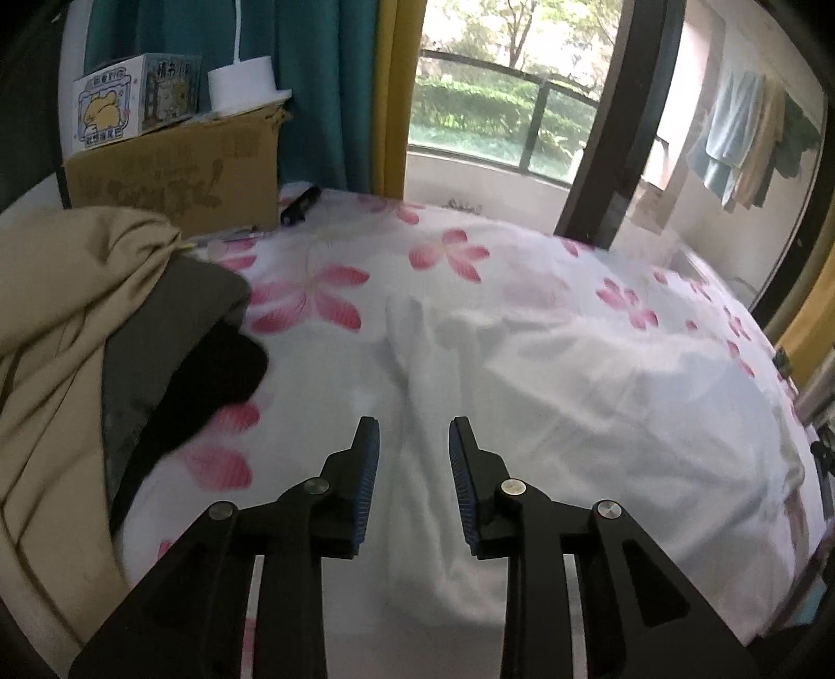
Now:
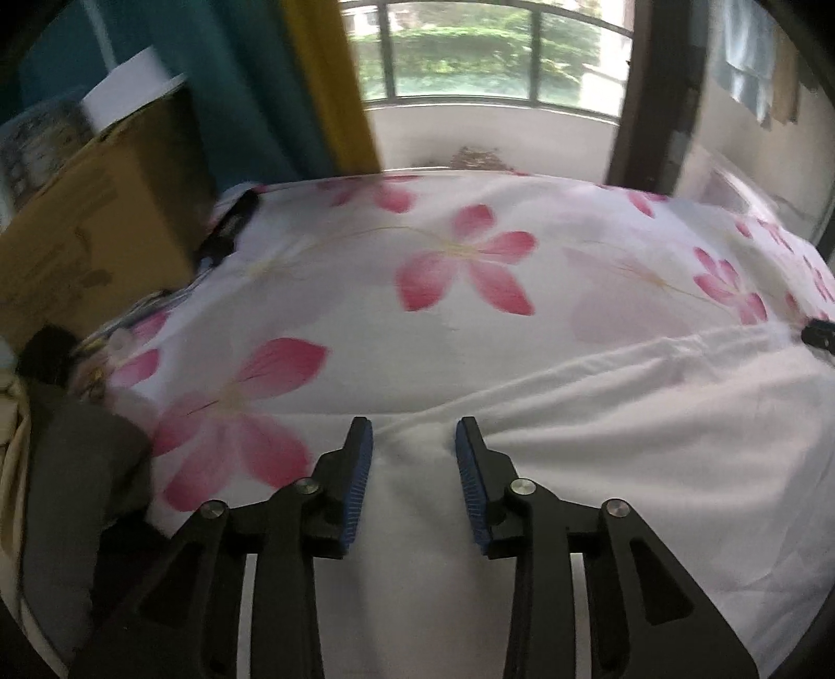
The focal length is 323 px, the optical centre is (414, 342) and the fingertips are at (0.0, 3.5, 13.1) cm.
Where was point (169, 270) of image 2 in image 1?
[263, 216]
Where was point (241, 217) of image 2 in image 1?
[309, 201]
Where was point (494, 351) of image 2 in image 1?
[459, 292]
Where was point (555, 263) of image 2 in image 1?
[501, 265]
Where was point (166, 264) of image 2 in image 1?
[263, 211]
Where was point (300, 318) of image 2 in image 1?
[352, 260]
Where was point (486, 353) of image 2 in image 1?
[454, 292]
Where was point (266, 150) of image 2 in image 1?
[334, 161]
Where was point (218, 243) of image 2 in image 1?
[296, 211]
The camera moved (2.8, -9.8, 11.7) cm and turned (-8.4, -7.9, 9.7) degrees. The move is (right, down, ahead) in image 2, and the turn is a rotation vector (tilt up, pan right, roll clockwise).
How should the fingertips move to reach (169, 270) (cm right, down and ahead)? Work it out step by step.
In image 1: (263, 216)
Lens distortion: too large to triangulate
Depth: about 16.5 cm
Right of the camera: about -16.4 cm
Down from the camera: about -4.8 cm
From the fingertips = (right, down, depth) - fingertips = (-16.4, -4.8, 16.5) - (0.0, 3.5, 13.1) = (-16.4, -8.3, 3.4) cm
If I closed now, would that point be between the fingertips? no
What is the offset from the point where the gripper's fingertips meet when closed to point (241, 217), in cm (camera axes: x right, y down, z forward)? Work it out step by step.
In image 1: (309, 201)
Lens distortion: too large to triangulate
Depth: about 21.5 cm
Right of the camera: about -13.7 cm
Down from the camera: about -9.9 cm
From the fingertips = (right, down, depth) - fingertips = (-13.7, -9.9, 21.5) - (0.0, 3.5, 13.1) = (-13.7, -13.4, 8.4) cm
If I closed now, would that point be between the fingertips? no
